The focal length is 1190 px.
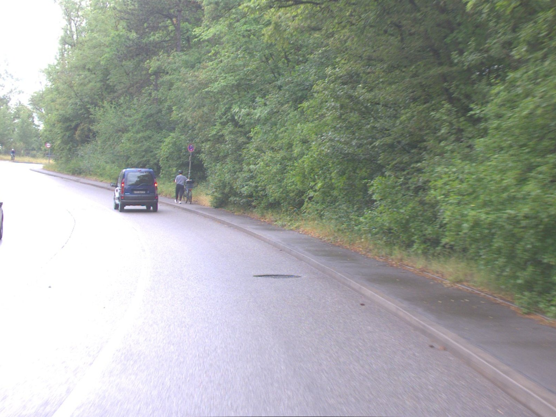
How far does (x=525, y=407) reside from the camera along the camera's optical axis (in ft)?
27.8

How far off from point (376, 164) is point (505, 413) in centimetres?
1927

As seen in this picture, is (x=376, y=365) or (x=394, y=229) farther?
(x=394, y=229)

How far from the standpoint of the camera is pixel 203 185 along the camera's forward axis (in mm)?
56253

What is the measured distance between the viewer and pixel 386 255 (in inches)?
930

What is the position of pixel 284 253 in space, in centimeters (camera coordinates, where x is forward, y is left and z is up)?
(2660, -14, -100)

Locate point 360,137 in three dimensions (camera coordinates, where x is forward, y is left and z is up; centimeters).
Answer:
(2891, -199, 172)

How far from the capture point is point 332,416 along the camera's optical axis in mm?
8154

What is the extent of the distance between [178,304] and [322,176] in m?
13.4

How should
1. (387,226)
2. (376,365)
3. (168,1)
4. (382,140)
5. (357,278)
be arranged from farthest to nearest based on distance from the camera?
(168,1)
(382,140)
(387,226)
(357,278)
(376,365)

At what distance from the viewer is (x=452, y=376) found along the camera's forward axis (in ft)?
32.5

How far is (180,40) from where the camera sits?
65.2m

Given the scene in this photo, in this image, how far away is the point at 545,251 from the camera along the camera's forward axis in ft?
43.1

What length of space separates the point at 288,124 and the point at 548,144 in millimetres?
24970

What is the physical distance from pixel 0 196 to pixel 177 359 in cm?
1991

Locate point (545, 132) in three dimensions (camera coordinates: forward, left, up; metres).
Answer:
(14.63, -3.29, 0.93)

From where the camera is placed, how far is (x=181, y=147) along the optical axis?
206 feet

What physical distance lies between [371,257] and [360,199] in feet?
13.8

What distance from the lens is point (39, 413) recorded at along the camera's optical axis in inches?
321

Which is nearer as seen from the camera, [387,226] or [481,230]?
[481,230]

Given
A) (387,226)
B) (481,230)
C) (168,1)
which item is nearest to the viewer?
(481,230)

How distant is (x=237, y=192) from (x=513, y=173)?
3275 cm

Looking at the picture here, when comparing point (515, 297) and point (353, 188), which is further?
point (353, 188)
